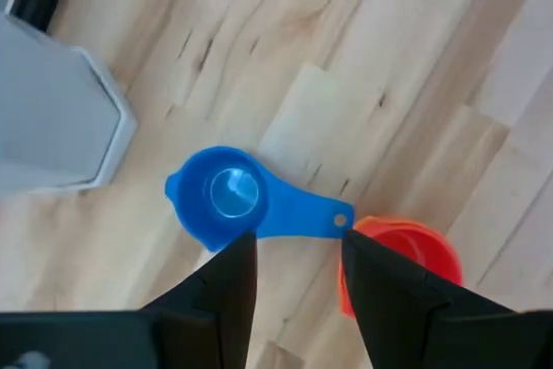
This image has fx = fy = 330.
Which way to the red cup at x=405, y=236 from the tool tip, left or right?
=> Right.
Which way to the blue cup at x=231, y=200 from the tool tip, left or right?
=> Left.
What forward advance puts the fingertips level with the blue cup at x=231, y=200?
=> Around 0.171 meters.
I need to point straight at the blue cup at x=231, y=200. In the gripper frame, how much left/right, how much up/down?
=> Left 0.042 meters, down 0.054 meters.
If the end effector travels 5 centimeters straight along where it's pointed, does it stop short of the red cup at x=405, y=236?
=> Yes.
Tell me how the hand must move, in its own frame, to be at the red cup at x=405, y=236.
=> Right 0.090 meters, down 0.061 meters, forward 0.119 meters.
